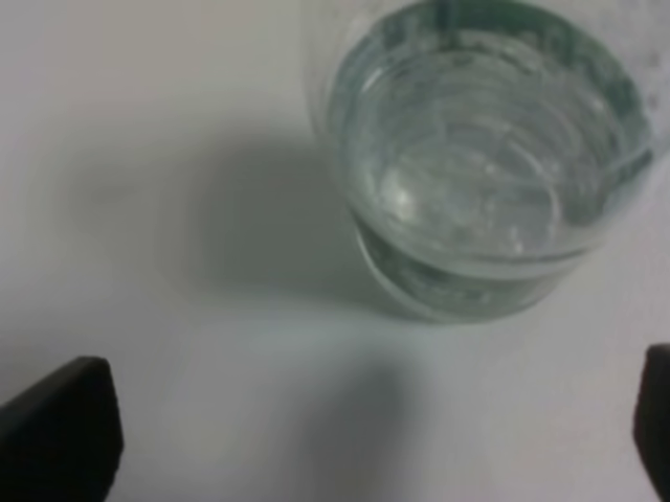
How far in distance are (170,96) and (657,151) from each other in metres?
0.157

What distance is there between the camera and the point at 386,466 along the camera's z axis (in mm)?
171

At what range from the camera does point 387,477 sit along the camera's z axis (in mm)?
170

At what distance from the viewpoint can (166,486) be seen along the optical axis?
18.0 cm

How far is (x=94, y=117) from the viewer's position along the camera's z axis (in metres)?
0.226

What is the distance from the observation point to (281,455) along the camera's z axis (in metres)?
0.177

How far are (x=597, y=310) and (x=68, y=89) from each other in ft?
0.630

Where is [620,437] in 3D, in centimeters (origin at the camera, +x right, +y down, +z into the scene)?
(7.3, 4.9, 16.4)

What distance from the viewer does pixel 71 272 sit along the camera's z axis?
208 millimetres

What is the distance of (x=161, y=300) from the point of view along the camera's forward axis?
19.9cm

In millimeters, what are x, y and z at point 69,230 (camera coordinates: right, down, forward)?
(-88, -6, 213)

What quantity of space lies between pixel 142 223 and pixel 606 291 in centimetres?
14.3

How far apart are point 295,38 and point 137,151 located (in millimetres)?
67

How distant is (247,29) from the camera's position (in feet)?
0.745

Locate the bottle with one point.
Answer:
(481, 158)
